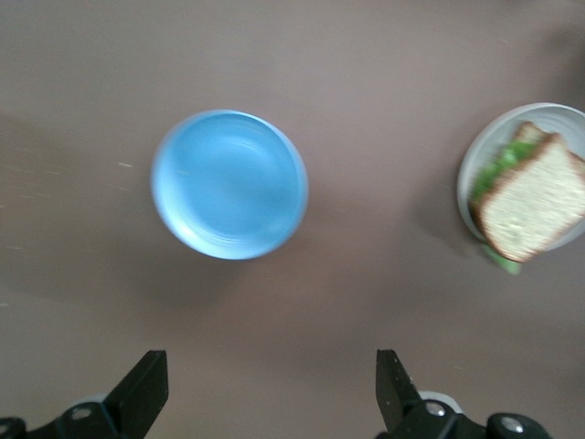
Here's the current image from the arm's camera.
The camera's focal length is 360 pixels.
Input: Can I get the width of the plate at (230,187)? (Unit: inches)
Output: ~8.1 inches
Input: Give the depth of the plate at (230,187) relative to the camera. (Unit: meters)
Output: ~0.484 meters
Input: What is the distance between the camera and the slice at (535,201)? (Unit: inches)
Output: ~17.8 inches
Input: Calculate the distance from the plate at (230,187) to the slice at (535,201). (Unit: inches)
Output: ~15.7 inches
